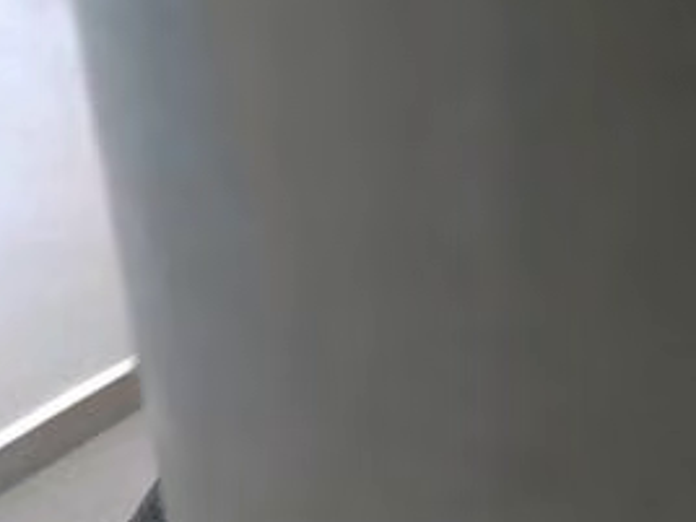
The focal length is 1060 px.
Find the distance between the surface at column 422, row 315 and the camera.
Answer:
0.050 meters.
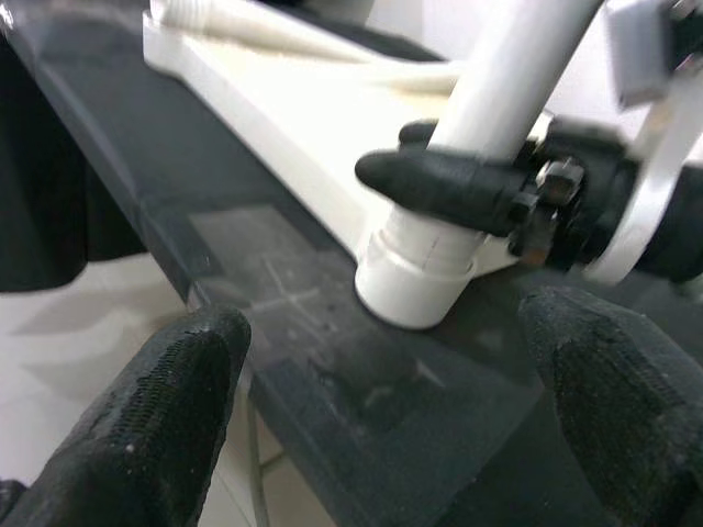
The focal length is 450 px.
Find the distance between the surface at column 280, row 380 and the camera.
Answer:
0.186 meters.
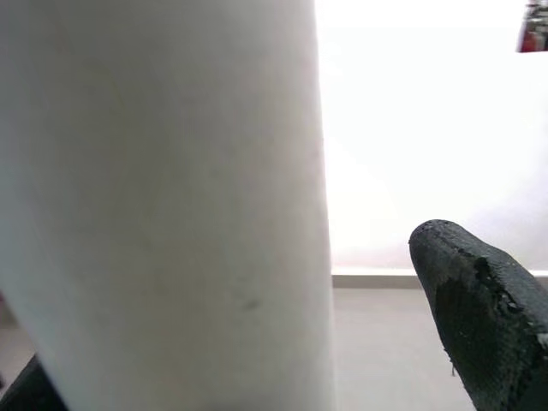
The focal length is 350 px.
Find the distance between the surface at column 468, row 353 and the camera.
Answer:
0.070 meters.
